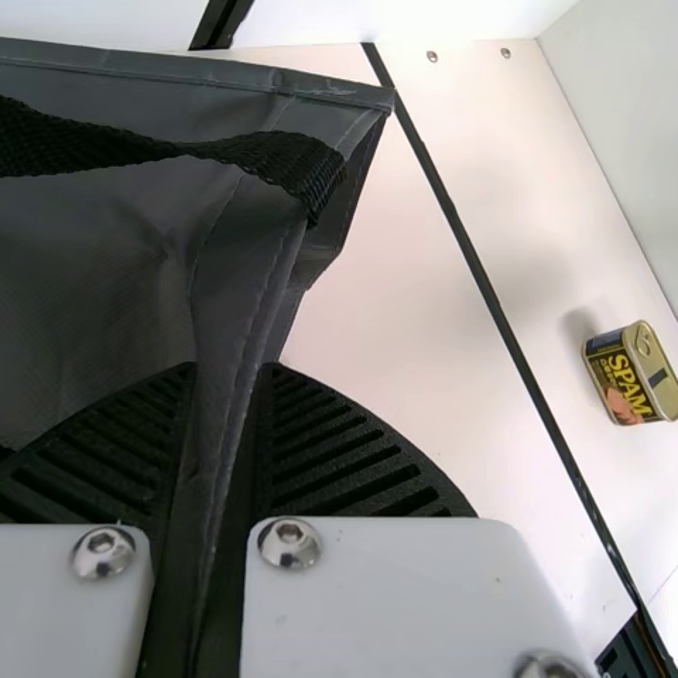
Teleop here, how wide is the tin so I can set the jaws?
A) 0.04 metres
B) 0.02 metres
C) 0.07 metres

C

